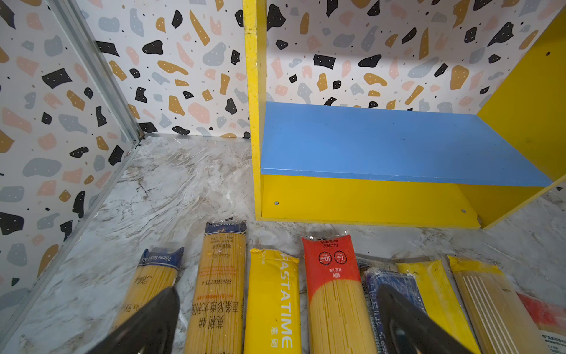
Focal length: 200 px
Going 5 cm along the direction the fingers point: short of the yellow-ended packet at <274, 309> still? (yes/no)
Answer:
Yes
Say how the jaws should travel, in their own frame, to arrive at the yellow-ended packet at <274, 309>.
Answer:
Left: 0.5 cm, down: 19.5 cm, forward: 12.5 cm
